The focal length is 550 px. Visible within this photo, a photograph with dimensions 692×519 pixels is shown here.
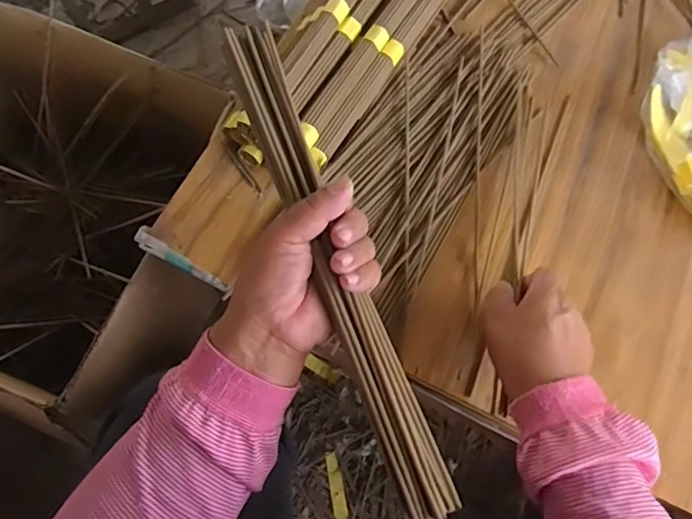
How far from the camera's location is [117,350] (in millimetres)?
493

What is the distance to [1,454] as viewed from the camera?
712 millimetres

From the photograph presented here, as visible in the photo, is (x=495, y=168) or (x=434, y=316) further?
(x=495, y=168)

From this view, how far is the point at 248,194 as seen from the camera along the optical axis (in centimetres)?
49.1

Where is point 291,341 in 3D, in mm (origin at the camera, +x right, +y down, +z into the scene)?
(-32, 48, 323)

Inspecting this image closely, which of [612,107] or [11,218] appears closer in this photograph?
[612,107]

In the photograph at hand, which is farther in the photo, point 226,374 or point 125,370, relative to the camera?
point 125,370

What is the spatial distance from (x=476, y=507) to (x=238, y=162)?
1.987 feet

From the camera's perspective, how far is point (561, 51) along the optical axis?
0.564 meters

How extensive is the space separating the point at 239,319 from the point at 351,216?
90 millimetres

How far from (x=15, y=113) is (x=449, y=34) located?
0.571 m

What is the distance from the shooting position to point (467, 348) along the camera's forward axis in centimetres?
45.2

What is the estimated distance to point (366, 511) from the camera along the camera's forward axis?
2.583 ft

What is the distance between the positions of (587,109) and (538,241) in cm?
15.5

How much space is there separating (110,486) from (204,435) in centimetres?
6.9

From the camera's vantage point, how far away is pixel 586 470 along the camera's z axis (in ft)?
1.024

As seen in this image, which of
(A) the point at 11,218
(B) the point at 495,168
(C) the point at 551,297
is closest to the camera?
(C) the point at 551,297

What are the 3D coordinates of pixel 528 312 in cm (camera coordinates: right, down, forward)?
(12.6, 3.7, 38.3)

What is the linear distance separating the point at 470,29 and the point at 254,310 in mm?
402

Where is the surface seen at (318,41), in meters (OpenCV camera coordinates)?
(-0.025, -0.197, 0.494)

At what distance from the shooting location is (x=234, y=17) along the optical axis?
1107 mm

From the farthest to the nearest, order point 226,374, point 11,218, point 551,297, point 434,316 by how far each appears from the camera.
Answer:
point 11,218 > point 434,316 > point 551,297 > point 226,374

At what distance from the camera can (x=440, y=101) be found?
1.725ft
